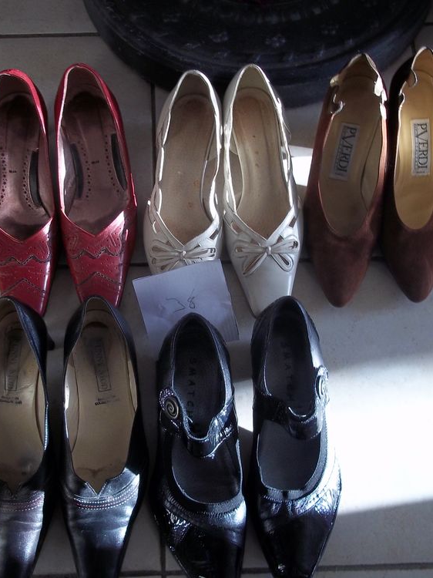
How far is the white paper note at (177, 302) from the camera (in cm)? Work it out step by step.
Endpoints: (142, 320), (231, 298)
Physical size ≈ 9.6 cm
Size in the image = √((231 − 142)² + (320 − 298)²) = 92 px
Focal length ≈ 800 px
Distance from the camera = focal length × physical size / size in the image = 800 × 9.6 / 92 = 83.5 cm
